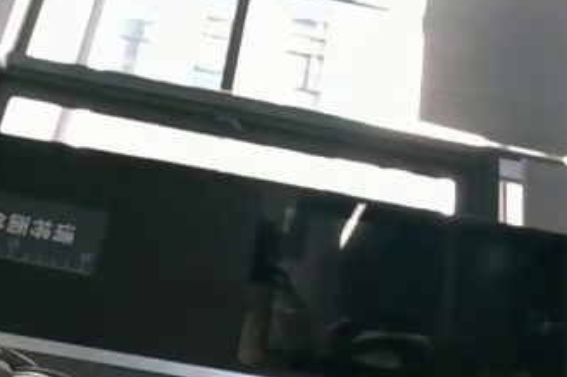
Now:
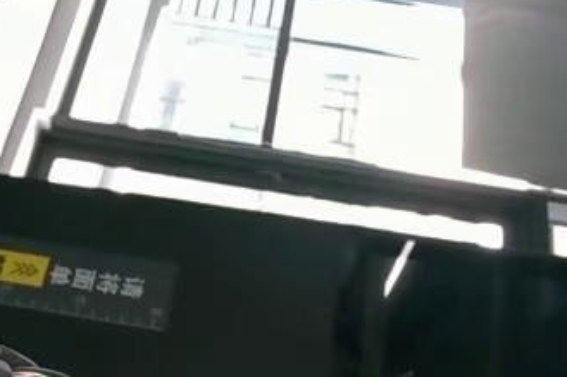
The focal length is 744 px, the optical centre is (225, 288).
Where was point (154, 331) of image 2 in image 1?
[82, 275]
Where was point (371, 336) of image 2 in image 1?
[284, 285]
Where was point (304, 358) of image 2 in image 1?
[221, 304]
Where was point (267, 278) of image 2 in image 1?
[192, 228]
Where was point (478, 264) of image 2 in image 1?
[388, 222]
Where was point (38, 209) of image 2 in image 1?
out of view
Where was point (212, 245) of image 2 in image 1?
[141, 196]
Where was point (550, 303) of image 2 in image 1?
[451, 260]
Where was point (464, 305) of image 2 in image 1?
[372, 259]
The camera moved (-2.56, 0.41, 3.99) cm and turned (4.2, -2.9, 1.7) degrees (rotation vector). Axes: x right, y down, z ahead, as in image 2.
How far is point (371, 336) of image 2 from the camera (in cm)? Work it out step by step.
Match in image 1: (284, 285)
Lens distortion: small
Without the rotation = (284, 285) rotated by (-4.2, 2.9, -1.7) degrees = (323, 337)
Disparity in x = 323 - 371 = -48 px
Pixels from centre = 323 - 225 = 98 px
Depth = (focal length × move right - pixels from centre × move ahead) / disparity = (744 × (-2.56) - 98 × 3.99) / (-48) = (-1904.64 - 391.02) / (-48) = -2295.66 / (-48) = 47.8 cm
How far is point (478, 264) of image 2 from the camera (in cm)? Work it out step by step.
Match in image 1: (388, 222)
Lens distortion: small
Without the rotation = (388, 222) rotated by (-4.2, 2.9, -1.7) degrees = (426, 271)
Disparity in x = 426 - 478 = -52 px
Pixels from centre = 426 - 225 = 201 px
Depth = (focal length × move right - pixels from centre × move ahead) / disparity = (744 × (-2.56) - 201 × 3.99) / (-52) = (-1904.64 - 801.99) / (-52) = -2706.63 / (-52) = 52.1 cm
